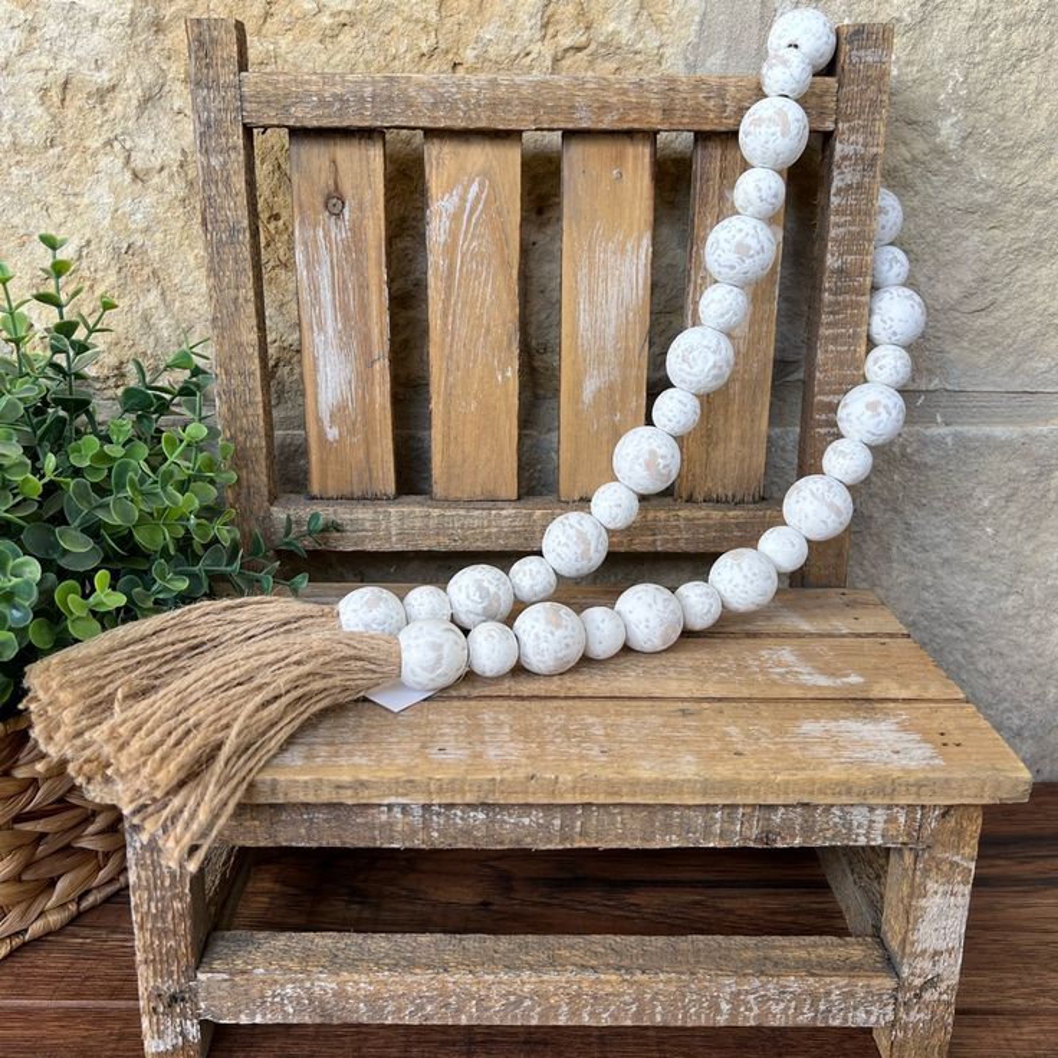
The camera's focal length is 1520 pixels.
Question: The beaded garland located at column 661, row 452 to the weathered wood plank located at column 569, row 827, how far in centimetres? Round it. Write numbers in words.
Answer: Eighteen centimetres.

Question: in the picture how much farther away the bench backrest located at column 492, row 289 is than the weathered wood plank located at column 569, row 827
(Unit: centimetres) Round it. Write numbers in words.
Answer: Thirteen centimetres.

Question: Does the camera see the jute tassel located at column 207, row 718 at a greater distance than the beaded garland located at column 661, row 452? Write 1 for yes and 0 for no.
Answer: 0

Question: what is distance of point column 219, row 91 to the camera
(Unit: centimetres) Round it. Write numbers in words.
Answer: Sixty-eight centimetres.

